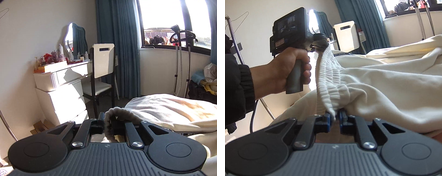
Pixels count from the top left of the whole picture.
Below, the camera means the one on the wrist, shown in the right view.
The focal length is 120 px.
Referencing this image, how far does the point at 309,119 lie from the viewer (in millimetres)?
89

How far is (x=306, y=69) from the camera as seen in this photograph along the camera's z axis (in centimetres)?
23.8

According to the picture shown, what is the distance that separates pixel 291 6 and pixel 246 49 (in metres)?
0.830

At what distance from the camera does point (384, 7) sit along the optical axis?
139.0 centimetres

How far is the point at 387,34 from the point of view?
148.2 cm

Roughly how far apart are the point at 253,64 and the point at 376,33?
1.702 metres

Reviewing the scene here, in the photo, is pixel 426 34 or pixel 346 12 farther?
pixel 346 12

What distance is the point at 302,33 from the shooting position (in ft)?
0.658

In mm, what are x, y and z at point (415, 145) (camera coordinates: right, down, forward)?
(46, 33, 47)

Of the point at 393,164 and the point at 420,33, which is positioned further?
the point at 420,33

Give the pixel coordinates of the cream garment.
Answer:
(399,82)

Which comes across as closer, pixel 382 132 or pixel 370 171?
pixel 370 171

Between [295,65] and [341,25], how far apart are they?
3.680 feet

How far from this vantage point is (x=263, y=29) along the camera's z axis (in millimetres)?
1072

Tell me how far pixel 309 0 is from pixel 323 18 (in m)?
0.376

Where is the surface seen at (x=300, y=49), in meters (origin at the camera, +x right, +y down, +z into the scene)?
(-0.067, -0.078, 0.222)

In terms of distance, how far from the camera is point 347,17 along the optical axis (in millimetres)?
1705

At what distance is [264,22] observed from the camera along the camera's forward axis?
3.466 ft
